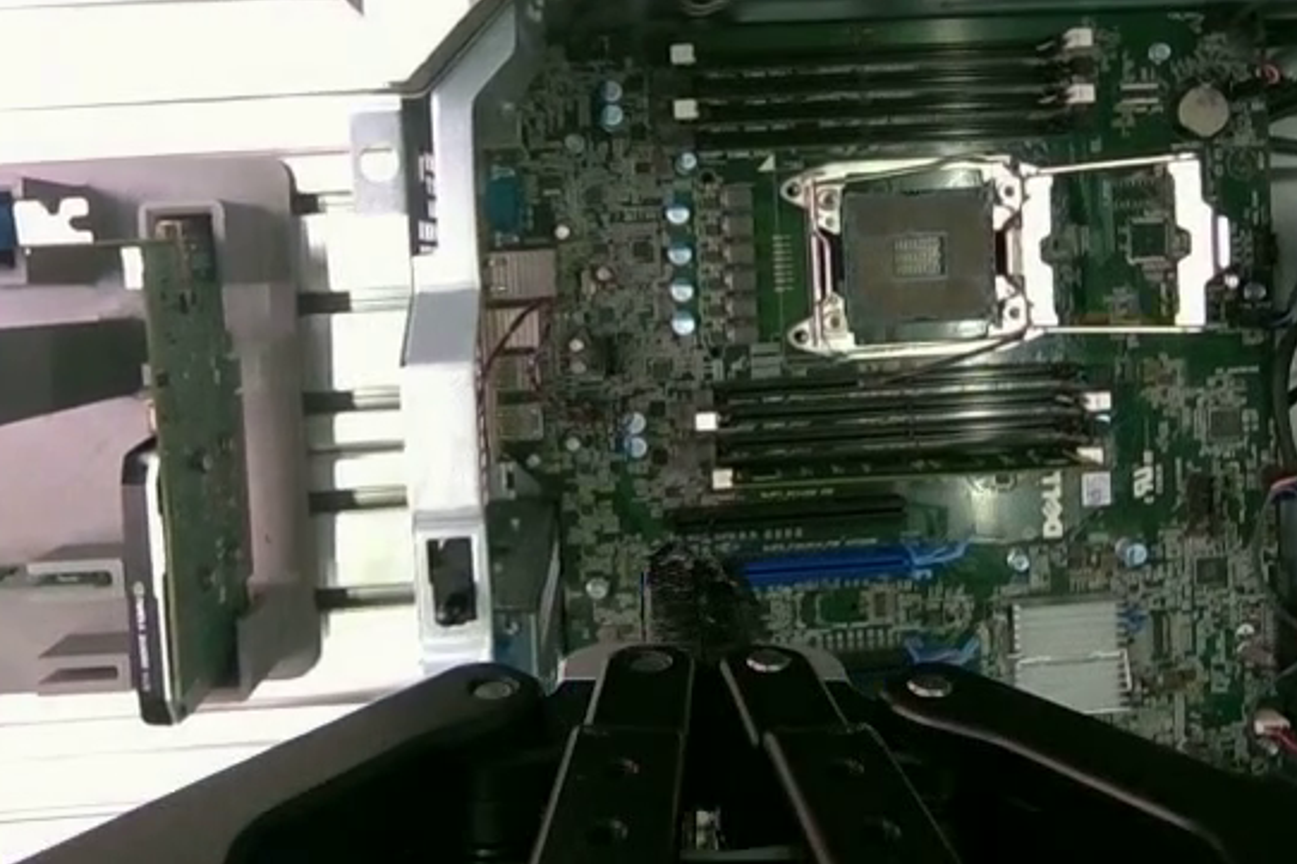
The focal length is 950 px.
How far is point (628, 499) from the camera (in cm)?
36.2
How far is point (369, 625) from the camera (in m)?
0.379
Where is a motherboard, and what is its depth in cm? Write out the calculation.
Pixel: (879, 317)
Edges: (873, 25), (881, 674)
Apparent size = sqrt((881 - 873)^2 + (674 - 25)^2) = 649 px
Actual size ≈ 25.0 cm
Distance from the camera = focal length * actual size / apparent size = 950 * 25.0 / 649 = 36.6 cm
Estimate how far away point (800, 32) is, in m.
0.353
